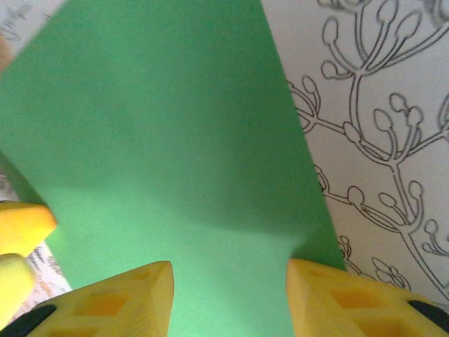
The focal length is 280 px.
The sheet at [176, 141] within 0.8 in of the fingers' ends?
no

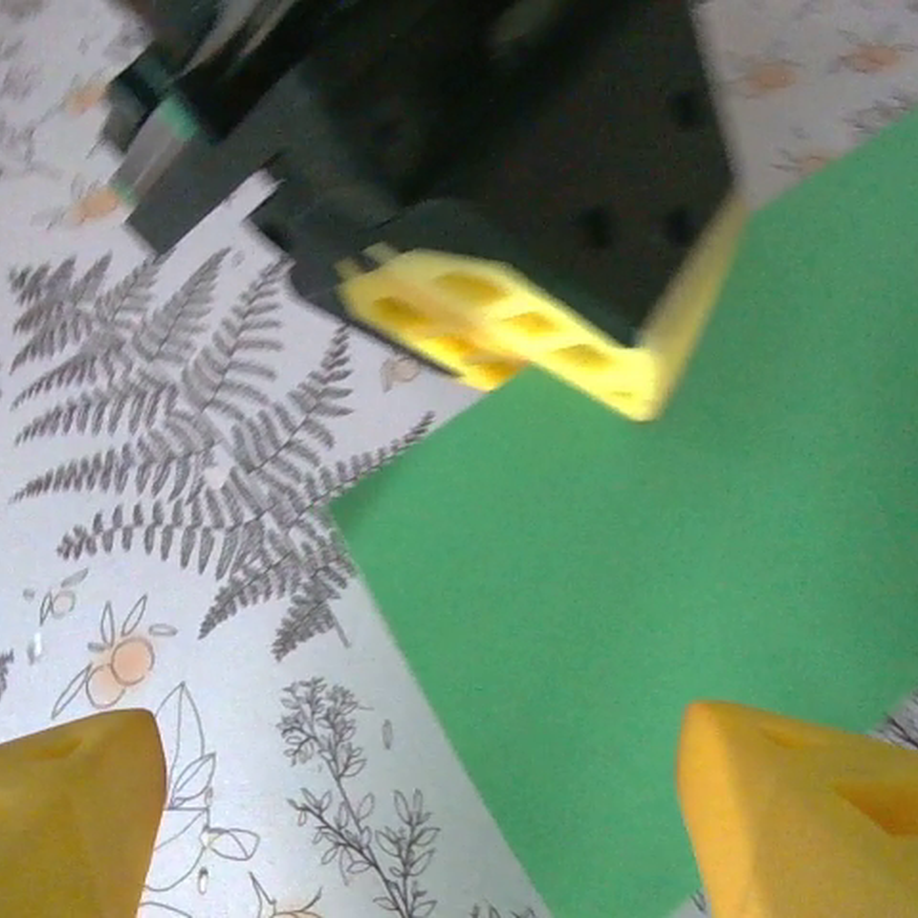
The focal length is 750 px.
The green sheet at [750, 555] within 6 in of the fingers' ends?
yes

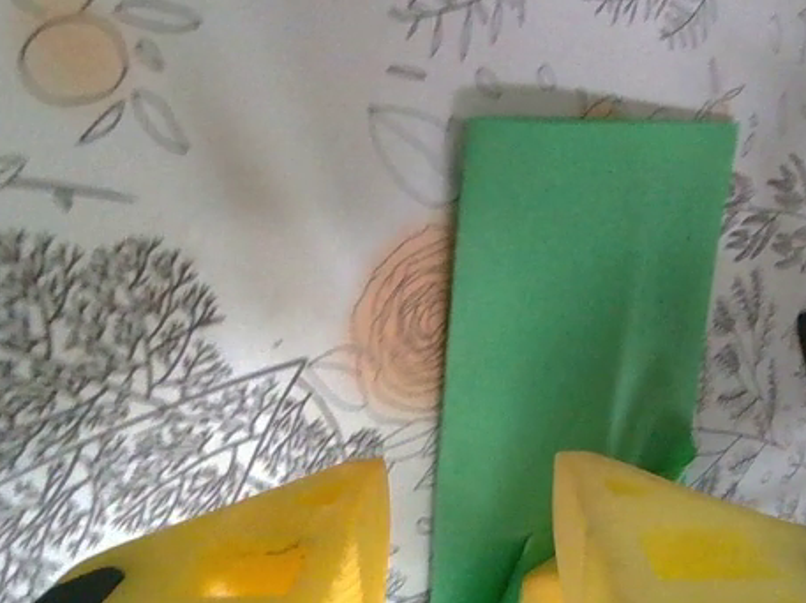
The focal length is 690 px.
The green sheet at [586, 272] within 5.8 in of the fingers' ends?
yes

